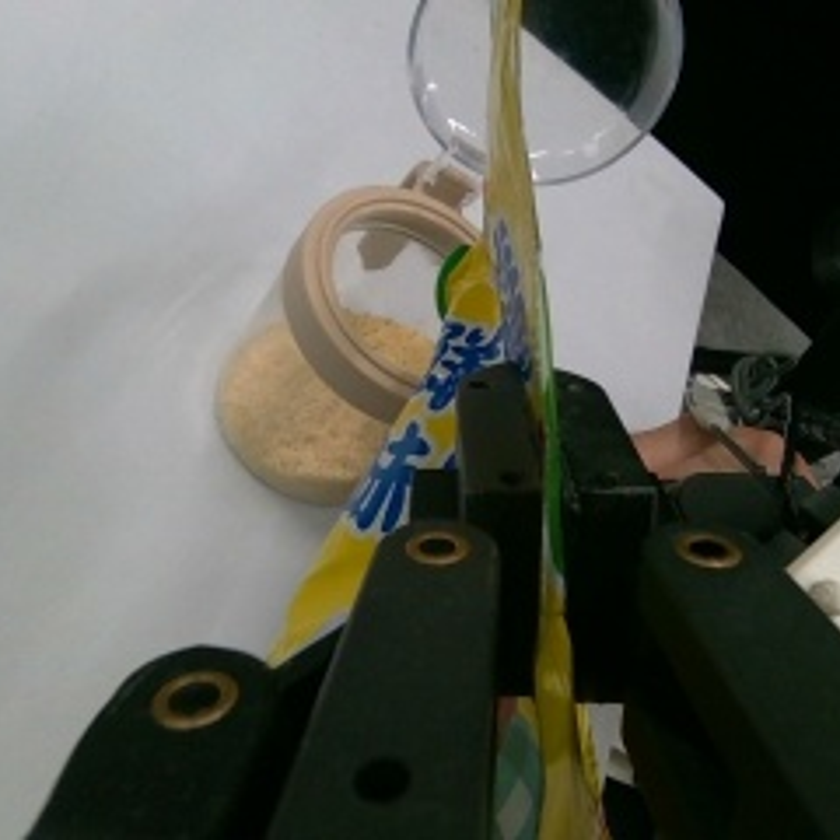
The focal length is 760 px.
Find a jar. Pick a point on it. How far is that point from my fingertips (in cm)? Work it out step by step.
Where the fingertips would meet: pixel (516, 433), depth ≈ 11.2 cm
Jar: pixel (330, 358), depth ≈ 21.4 cm
Ahead = object depth − fingertip depth = 21.4 − 11.2 = 10.2 cm
Right of the fingertips ≈ -4.3 cm
Down from the fingertips ≈ -1.9 cm
Total distance = √(ahead² + right² + down²) = √(10.2² + (-4.3)² + (-1.9)²) = 11.2 cm
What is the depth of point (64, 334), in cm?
26.7
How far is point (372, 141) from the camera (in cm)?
38.2
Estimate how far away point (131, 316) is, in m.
0.282
